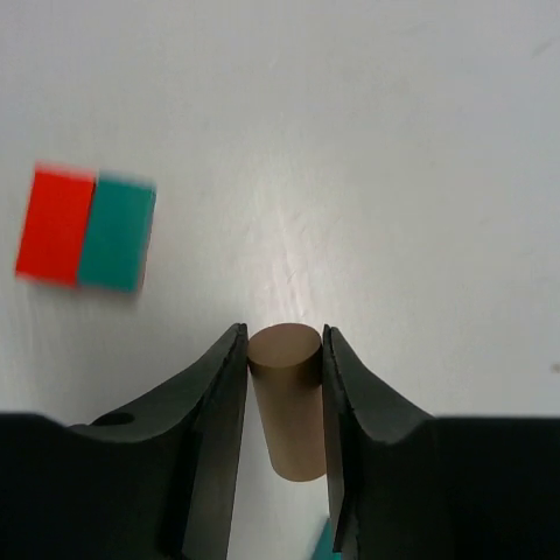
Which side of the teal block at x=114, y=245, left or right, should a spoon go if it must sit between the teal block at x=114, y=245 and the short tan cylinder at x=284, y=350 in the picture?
right
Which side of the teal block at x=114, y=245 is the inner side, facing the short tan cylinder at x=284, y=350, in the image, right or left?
right
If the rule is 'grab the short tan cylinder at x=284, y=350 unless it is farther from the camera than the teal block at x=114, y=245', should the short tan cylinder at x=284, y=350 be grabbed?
yes
